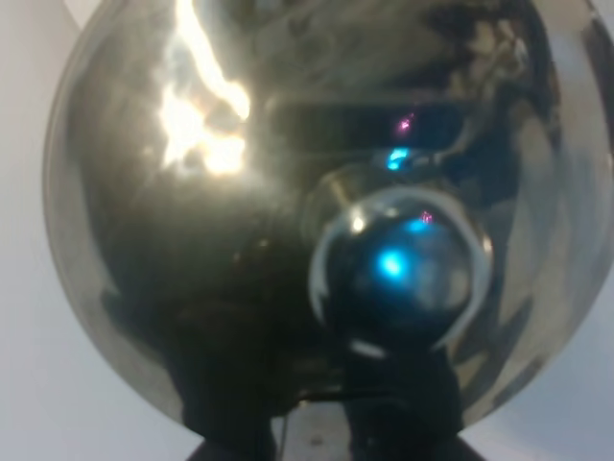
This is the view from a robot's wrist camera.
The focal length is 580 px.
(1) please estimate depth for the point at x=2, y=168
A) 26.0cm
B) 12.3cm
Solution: A)
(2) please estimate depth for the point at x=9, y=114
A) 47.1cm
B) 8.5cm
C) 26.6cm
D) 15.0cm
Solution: C)
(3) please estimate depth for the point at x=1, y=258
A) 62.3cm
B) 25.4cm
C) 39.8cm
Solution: B)
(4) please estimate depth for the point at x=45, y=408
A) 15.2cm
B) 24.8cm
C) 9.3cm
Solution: B)
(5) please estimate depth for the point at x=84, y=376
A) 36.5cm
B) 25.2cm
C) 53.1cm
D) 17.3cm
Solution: B)
